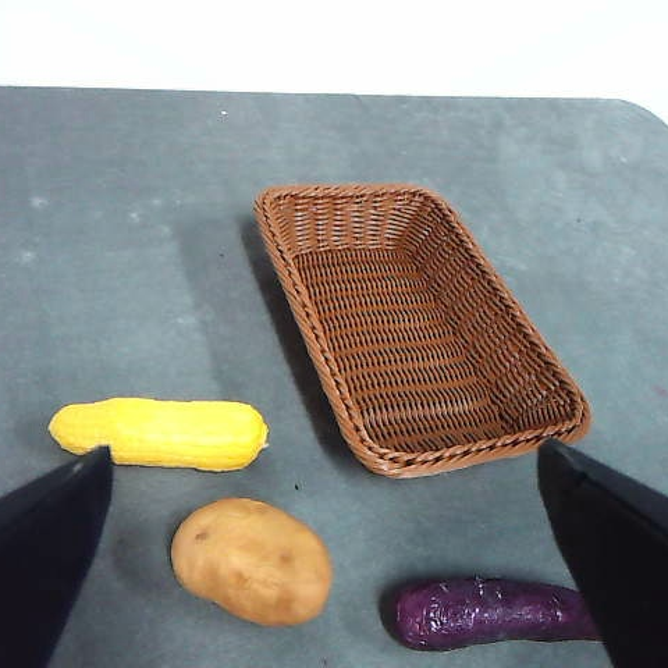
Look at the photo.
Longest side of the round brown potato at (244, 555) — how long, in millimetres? 91 mm.
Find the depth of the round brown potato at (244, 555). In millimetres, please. 342 mm.
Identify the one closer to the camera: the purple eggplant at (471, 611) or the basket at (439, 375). The purple eggplant.
